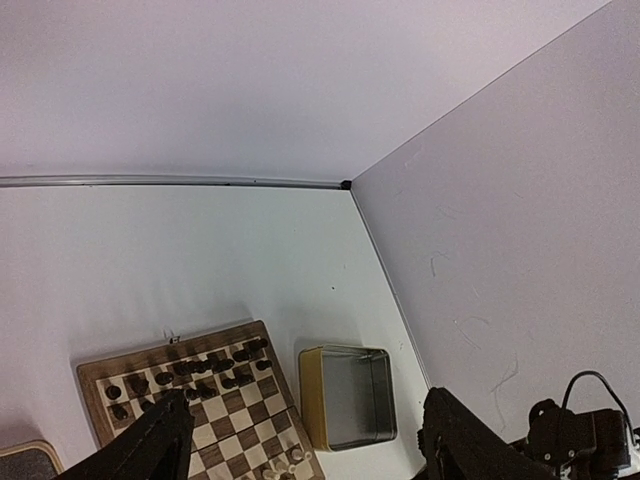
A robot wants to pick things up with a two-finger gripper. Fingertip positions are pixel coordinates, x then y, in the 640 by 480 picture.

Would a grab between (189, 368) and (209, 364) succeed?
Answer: No

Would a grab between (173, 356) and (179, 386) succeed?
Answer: No

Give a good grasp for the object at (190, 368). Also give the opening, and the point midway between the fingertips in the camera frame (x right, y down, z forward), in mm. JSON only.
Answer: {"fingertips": [[191, 353], [199, 381]], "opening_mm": 39, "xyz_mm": [-151, 175, 408]}

